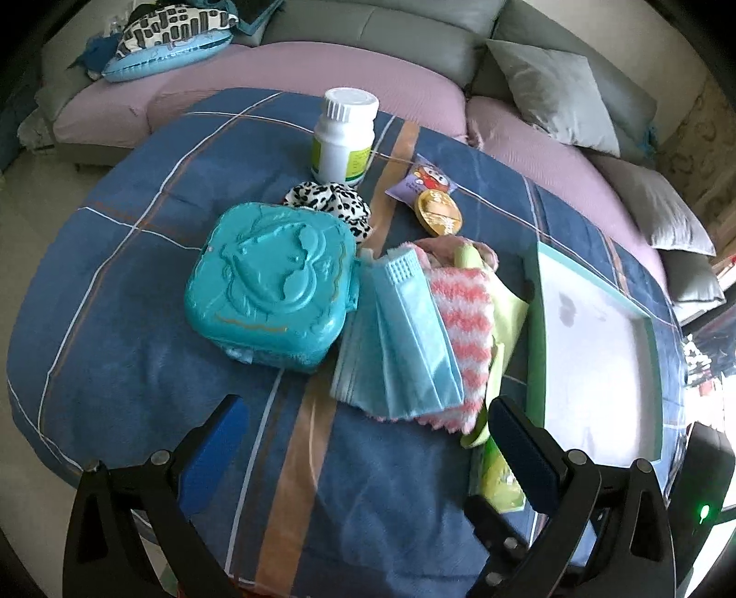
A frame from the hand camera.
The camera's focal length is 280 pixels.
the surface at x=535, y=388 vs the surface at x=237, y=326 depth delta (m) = 0.089
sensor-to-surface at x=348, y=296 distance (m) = 0.137
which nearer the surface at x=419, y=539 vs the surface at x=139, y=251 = surface at x=419, y=539
